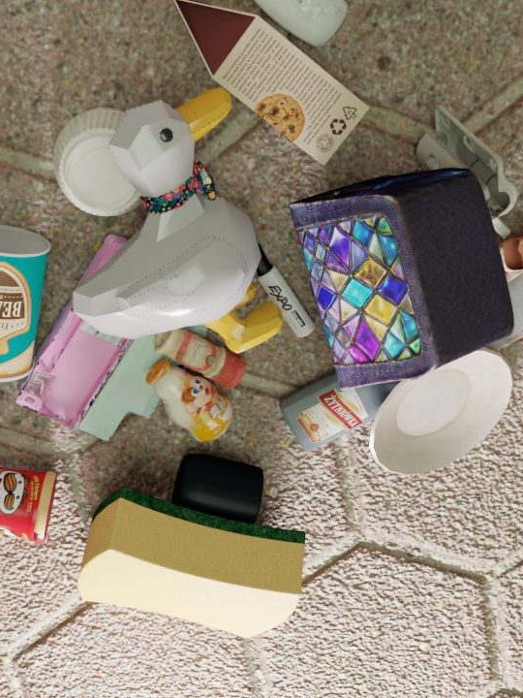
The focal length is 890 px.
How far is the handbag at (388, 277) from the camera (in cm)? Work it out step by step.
Edges: (375, 177), (430, 371)
Physical span across the line of sight ≈ 20.6 cm
Span in the image = sqrt((430 - 375)^2 + (371 - 177)^2) = 202 px
Distance = focal length * physical span / span in the image = 890 * 20.6 / 202 = 90.8 cm
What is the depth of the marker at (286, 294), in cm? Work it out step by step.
Edges: (259, 247), (314, 330)
Physical span across the line of sight ≈ 11.2 cm
Span in the image = sqrt((314 - 259)^2 + (330 - 247)^2) = 100 px
Distance = focal length * physical span / span in the image = 890 * 11.2 / 100 = 99.7 cm
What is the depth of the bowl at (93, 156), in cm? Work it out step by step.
Edges: (98, 107), (99, 216)
Physical span across the line of sight ≈ 11.3 cm
Span in the image = sqrt((99 - 98)^2 + (216 - 107)^2) = 109 px
Distance = focal length * physical span / span in the image = 890 * 11.3 / 109 = 92.3 cm
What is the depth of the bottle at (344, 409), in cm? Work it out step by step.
Edges: (293, 434), (394, 383)
Physical span across the line of sight ≈ 13.3 cm
Span in the image = sqrt((394 - 293)^2 + (434 - 383)^2) = 113 px
Distance = focal length * physical span / span in the image = 890 * 13.3 / 113 = 104.8 cm
